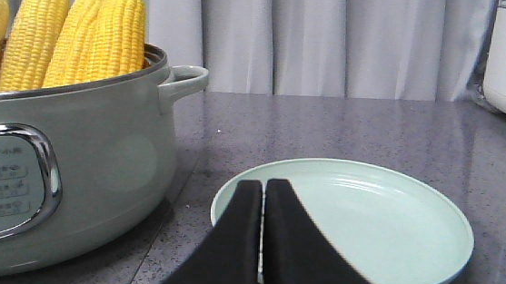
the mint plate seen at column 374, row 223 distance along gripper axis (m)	0.208
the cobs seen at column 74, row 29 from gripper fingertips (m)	0.365
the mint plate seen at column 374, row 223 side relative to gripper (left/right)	right
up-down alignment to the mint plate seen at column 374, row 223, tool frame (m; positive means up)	-0.158
